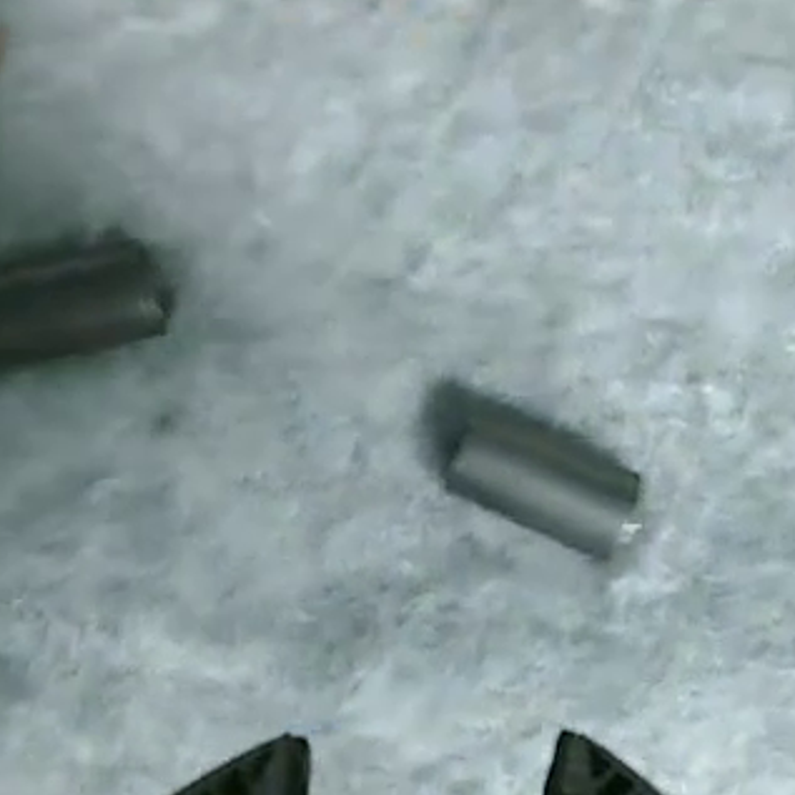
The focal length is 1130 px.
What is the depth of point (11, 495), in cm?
21.3
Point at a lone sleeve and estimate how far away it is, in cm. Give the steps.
Position in the image: (540, 472)
Opposite edges: (422, 420), (630, 515)
Size in pixels = √((630 − 422)² + (515 − 420)²) = 229 px
Physical size ≈ 4.3 cm
Depth = focal length × physical size ÷ size in pixels = 1130 × 4.3 ÷ 229 = 21.2 cm
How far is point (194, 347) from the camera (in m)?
0.21
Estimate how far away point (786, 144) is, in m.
0.21
